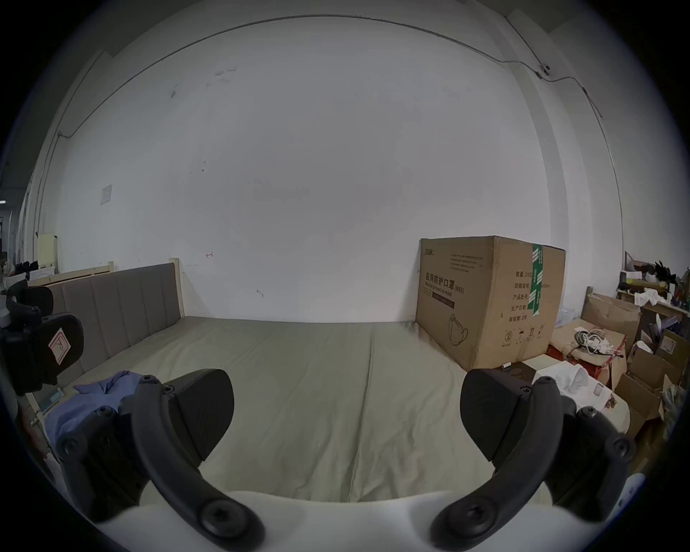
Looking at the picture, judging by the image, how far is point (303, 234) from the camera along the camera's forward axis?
1.075 metres

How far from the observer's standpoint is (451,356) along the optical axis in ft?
2.426

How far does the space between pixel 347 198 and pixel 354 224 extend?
15.3 cm

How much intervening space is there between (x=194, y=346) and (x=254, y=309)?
0.443 metres

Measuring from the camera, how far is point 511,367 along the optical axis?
0.578 m

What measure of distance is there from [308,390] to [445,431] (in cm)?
40.1

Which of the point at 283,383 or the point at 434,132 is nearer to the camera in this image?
the point at 283,383

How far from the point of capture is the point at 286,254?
3.558ft

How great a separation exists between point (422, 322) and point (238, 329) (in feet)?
3.280

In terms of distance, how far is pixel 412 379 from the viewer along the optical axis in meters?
0.600

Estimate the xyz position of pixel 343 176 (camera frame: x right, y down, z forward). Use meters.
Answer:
(-0.006, -0.551, 1.040)

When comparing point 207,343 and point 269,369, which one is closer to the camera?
point 269,369

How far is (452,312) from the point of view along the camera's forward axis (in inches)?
30.69

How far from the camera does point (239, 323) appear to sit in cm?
103.9

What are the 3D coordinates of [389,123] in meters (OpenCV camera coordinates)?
(0.271, -0.925, 0.993)

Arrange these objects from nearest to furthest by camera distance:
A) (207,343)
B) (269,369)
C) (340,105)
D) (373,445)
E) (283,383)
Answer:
1. (373,445)
2. (283,383)
3. (269,369)
4. (207,343)
5. (340,105)

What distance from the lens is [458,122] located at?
97.7cm

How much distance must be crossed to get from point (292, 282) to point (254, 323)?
0.322 meters

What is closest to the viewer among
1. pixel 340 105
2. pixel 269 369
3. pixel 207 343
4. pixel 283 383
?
pixel 283 383

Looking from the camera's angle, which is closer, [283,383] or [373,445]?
[373,445]

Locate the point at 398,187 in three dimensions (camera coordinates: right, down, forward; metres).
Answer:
(0.302, -0.502, 1.063)

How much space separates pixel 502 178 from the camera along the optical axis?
1.041 m

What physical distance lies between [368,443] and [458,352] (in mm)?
533
